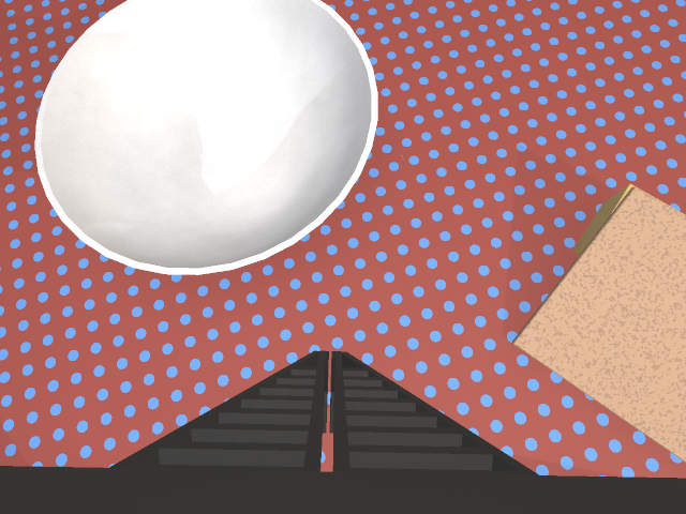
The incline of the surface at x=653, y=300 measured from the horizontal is 23°.
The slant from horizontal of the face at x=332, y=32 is 64°.
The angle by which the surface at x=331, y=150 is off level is 40°.
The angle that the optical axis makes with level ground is 74°.
